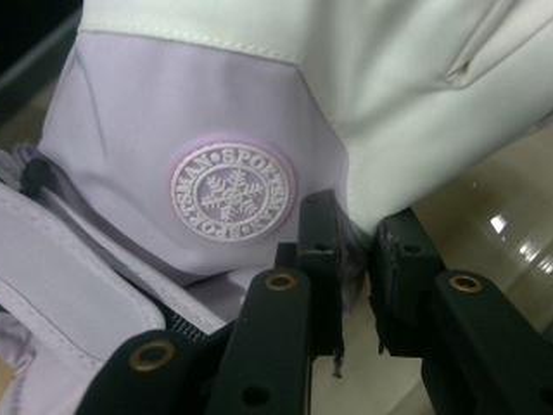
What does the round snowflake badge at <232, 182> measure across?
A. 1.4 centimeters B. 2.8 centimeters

B

